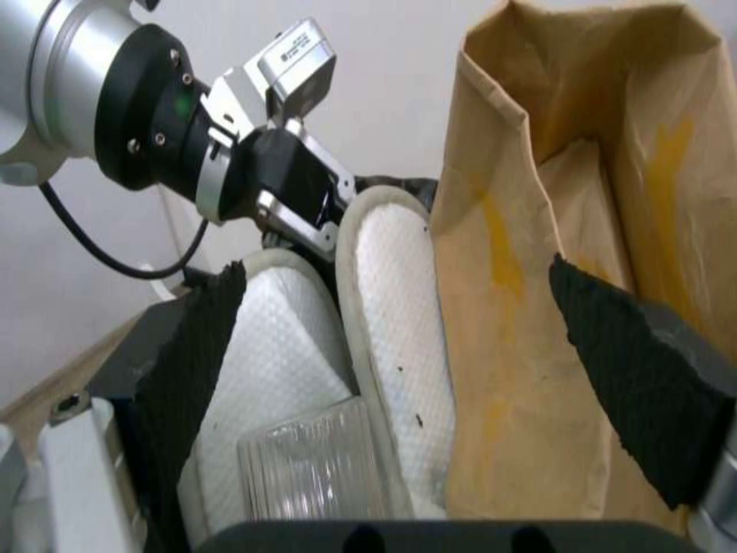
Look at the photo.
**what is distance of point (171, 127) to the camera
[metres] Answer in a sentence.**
It's 0.203 m away.

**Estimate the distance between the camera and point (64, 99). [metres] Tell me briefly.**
Maybe 0.194 m.

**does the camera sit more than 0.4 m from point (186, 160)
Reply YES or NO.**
NO

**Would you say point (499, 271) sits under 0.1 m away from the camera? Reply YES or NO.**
NO

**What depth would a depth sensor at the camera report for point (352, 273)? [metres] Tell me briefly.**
Maybe 0.186 m.

